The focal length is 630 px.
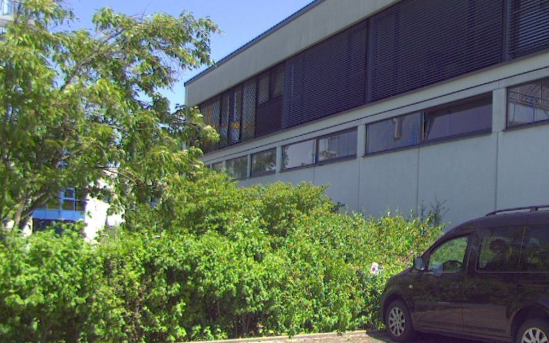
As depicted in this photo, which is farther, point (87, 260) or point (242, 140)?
point (242, 140)

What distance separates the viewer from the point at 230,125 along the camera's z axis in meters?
29.5

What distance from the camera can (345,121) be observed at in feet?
65.3

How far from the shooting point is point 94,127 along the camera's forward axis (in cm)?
1068

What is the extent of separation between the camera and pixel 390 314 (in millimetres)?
9149

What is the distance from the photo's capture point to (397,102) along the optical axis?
57.1ft

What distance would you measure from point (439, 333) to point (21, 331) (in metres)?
5.73

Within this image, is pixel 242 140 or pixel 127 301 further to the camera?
pixel 242 140

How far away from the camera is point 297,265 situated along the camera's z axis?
9997mm

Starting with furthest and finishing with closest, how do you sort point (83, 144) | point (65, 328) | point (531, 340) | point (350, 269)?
point (83, 144) → point (350, 269) → point (65, 328) → point (531, 340)

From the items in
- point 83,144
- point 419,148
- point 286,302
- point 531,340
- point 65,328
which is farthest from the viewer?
point 419,148

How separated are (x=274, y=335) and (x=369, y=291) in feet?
6.63

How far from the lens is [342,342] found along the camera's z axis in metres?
8.66

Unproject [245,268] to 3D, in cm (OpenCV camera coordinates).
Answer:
(-40, 134, 909)

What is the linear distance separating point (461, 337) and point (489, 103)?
6908 mm

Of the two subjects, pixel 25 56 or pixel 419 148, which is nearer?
pixel 25 56

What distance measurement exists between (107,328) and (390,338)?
3.91 m

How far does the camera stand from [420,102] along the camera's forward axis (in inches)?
653

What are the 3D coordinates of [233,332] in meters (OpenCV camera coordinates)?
(-0.60, 2.33, 9.48)

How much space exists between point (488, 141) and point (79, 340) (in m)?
9.69

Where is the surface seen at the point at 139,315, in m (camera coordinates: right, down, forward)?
(-1.81, 1.89, 8.72)

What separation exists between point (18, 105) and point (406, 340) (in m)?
5.88

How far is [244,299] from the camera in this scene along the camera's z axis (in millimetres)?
8996
